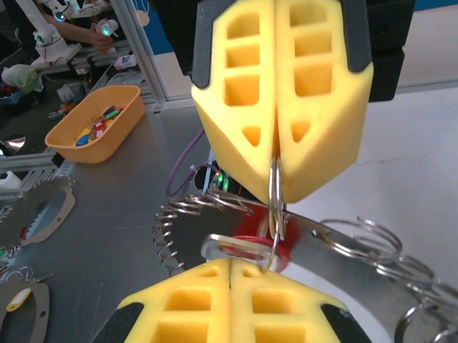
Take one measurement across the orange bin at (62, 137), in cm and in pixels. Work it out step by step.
Real span ~ 24.7 cm
Edges: (65, 157), (138, 88)
Apparent span = sqrt((138 - 65)**2 + (157 - 88)**2) = 100 px
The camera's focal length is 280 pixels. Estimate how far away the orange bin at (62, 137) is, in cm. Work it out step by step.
Distance from the camera = focal length * real span / apparent span = 280 * 24.7 / 100 = 69.2 cm
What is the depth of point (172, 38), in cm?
12.4
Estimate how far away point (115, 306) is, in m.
0.406
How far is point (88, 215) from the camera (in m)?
0.539
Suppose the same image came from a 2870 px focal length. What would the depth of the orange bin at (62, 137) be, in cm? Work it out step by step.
Distance from the camera = focal length * real span / apparent span = 2870 * 24.7 / 100 = 708.9 cm
